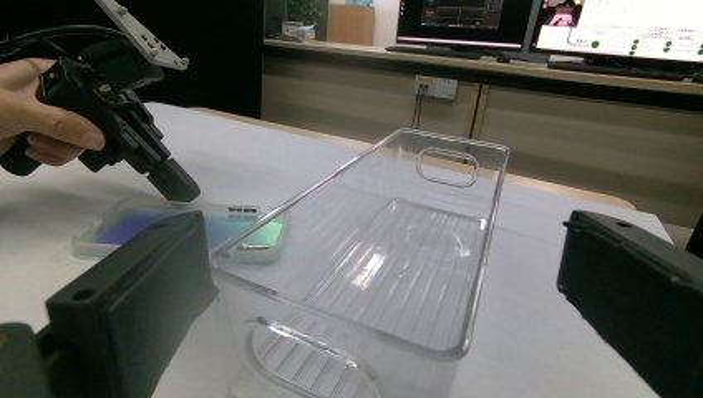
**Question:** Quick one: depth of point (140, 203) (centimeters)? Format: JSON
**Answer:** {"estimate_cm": 31.8}

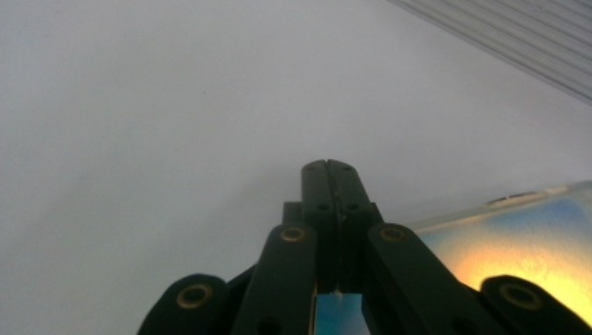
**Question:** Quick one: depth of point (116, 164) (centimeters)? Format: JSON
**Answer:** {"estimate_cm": 11.2}

